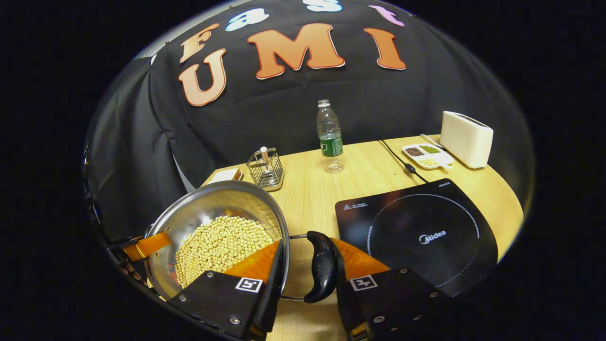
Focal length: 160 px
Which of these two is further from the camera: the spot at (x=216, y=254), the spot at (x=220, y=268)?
the spot at (x=216, y=254)
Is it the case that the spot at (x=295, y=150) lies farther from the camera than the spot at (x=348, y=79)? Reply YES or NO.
YES
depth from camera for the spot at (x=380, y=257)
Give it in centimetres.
14.7 cm
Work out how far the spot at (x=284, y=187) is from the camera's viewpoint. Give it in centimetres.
42.6 cm
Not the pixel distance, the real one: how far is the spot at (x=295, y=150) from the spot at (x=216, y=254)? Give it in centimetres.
58.3 cm
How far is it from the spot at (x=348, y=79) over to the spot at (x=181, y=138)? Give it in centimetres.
87.3 cm
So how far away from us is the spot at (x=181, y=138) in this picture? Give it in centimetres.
59.9 cm
